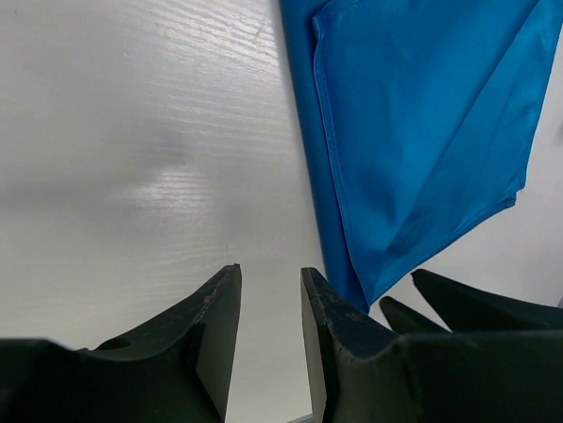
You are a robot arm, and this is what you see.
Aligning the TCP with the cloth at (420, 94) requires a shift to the right.
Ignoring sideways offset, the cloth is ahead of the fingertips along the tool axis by fourteen centimetres.
